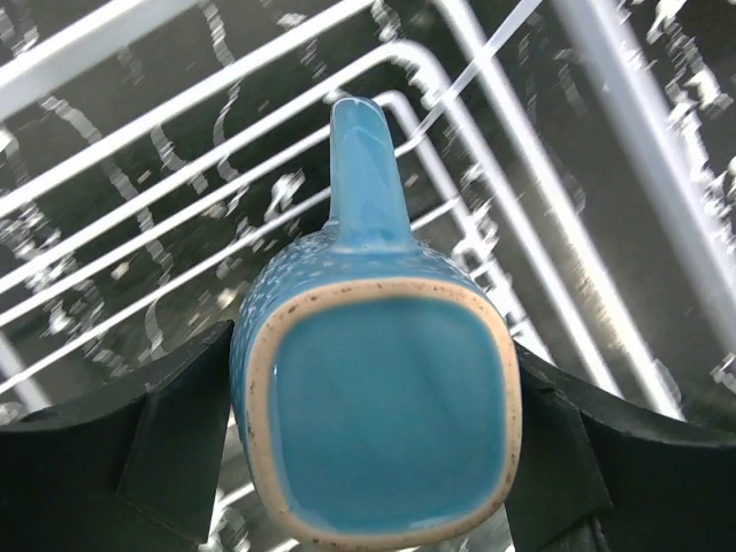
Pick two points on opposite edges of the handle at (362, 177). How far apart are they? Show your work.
Real span ~ 1.6 cm
Opposite edges: (331, 184), (397, 170)
Apparent span = sqrt((397 - 331)**2 + (184 - 170)**2) = 67 px
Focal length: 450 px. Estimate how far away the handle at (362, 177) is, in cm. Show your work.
Distance = focal length * real span / apparent span = 450 * 1.6 / 67 = 10.7 cm
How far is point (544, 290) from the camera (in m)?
0.21
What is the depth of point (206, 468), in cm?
11.4
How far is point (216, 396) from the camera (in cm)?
12.1
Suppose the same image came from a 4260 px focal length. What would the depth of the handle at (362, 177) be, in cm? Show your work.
Distance = focal length * real span / apparent span = 4260 * 1.6 / 67 = 101.7 cm
